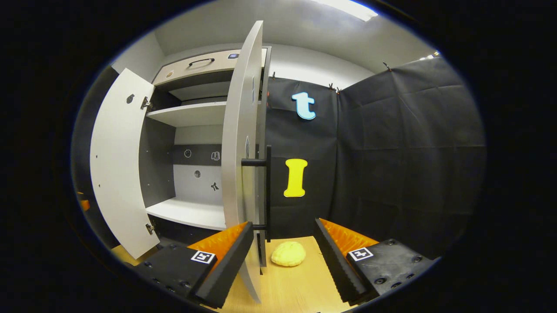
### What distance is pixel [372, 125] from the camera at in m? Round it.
0.74 m, roughly.

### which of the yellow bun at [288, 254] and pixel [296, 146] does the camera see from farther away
The more distant is pixel [296, 146].

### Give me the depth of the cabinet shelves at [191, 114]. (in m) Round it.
Roughly 0.42 m.

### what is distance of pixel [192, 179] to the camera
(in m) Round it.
It's about 0.60 m away.

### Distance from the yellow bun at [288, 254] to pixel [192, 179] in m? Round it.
Approximately 0.64 m.

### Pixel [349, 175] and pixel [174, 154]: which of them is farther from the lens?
Pixel [349, 175] is further away.

